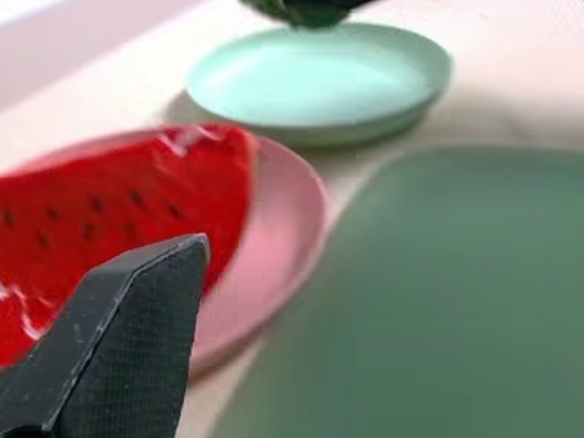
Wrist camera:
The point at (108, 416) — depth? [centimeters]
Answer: About 6.8 centimeters.
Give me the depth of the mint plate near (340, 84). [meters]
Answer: About 0.431 meters.
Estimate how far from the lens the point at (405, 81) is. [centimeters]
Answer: About 42.4 centimeters.
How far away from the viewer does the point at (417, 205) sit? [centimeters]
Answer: About 29.0 centimeters.
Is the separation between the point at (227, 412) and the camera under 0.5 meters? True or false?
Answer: True.
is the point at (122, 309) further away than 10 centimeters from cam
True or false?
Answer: False.
